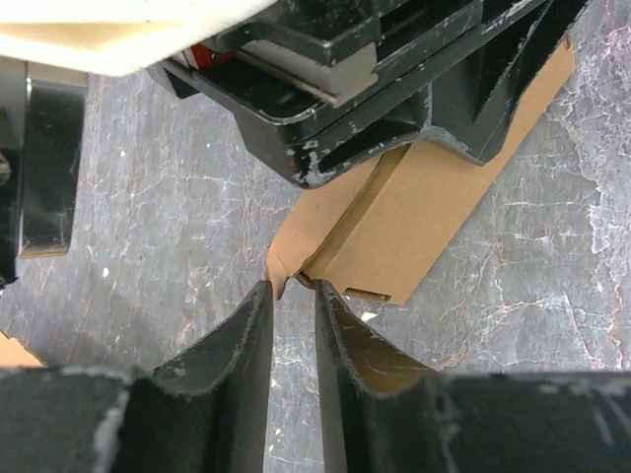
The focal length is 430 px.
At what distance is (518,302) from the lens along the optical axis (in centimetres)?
19.0

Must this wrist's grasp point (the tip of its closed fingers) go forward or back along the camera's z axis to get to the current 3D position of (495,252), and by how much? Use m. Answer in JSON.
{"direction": "forward", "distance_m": 0.048}

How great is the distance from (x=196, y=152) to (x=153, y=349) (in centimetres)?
14.3

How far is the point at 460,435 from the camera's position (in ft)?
0.101

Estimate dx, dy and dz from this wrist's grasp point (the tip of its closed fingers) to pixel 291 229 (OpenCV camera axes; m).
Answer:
(-0.001, -0.022, 0.001)

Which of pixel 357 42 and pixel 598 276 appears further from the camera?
pixel 598 276

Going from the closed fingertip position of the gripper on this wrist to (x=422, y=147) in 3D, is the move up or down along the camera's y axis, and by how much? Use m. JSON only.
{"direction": "up", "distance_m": 0.048}

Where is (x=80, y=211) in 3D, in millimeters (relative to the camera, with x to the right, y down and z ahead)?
(-206, -22, 364)

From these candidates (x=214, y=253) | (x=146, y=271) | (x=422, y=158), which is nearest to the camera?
(x=422, y=158)

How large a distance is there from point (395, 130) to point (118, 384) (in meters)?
0.078

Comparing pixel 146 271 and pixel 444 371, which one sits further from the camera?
pixel 146 271

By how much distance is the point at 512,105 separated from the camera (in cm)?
14.8

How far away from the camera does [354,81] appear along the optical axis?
0.215ft

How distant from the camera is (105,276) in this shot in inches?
13.11

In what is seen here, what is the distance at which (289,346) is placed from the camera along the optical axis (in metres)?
0.242

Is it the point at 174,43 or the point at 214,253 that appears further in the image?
the point at 214,253

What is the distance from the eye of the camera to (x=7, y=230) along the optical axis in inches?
2.52

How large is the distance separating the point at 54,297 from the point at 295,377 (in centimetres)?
25.4

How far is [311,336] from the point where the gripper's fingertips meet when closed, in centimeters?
9.5

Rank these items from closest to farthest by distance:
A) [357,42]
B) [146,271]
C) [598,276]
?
[357,42], [598,276], [146,271]

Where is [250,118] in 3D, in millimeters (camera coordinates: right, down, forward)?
(-11, -21, 74)

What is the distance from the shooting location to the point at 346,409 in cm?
6.1

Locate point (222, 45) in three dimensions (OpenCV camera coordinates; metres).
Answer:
(-0.015, -0.031, 0.068)

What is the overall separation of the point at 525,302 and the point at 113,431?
0.625ft

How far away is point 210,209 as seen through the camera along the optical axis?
287mm

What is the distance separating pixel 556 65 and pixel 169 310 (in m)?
0.262
